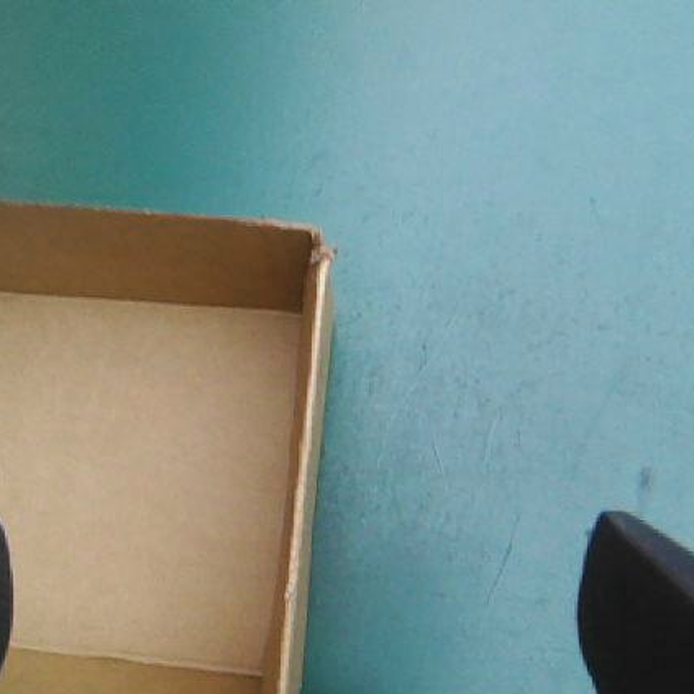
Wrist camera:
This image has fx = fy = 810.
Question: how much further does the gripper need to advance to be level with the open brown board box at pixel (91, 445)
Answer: 10.2 inches.

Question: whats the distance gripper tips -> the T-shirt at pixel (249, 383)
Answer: I can't see the T-shirt here.

